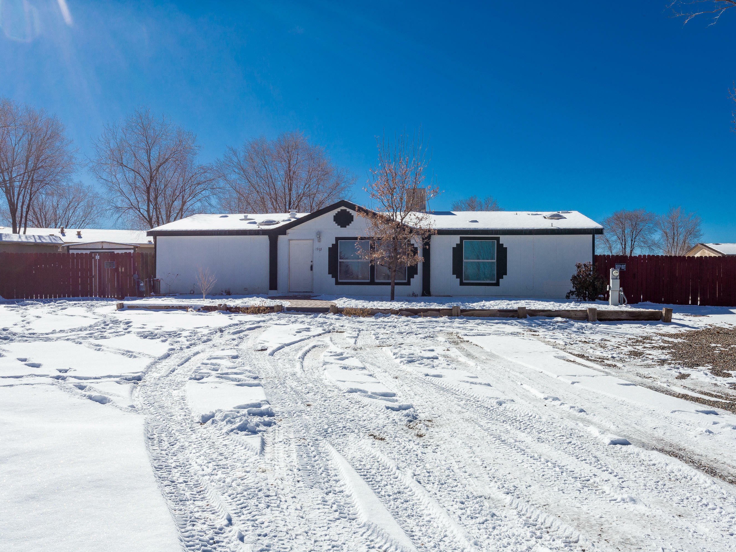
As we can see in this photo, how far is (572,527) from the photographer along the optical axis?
207 centimetres

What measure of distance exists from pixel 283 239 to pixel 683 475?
545 inches

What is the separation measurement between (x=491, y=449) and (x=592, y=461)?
64 centimetres

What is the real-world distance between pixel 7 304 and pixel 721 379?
58.5ft

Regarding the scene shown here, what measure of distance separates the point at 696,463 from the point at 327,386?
3152 millimetres

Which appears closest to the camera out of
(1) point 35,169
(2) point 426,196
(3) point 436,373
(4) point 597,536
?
(4) point 597,536

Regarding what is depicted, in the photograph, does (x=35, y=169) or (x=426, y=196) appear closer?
(x=426, y=196)

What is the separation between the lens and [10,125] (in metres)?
22.2

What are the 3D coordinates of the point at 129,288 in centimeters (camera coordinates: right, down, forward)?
(-902, 48, 1628)

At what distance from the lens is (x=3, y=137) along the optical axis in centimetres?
2644

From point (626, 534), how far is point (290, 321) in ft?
26.1

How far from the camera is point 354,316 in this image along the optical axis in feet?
33.8

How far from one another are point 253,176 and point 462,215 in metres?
20.8

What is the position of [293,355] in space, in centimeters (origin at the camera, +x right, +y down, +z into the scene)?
(-107, 114, 614)

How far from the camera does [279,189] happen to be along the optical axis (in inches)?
1260

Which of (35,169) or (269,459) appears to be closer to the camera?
(269,459)

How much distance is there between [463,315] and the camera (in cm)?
1031

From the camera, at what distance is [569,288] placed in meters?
14.2

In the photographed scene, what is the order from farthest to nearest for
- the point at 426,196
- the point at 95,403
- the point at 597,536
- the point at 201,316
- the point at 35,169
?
the point at 35,169
the point at 426,196
the point at 201,316
the point at 95,403
the point at 597,536

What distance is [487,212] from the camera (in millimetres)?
17171

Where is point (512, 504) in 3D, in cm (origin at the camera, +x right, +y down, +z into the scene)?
(78, 122, 227)

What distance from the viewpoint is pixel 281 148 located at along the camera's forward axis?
103ft

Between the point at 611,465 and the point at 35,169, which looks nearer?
the point at 611,465
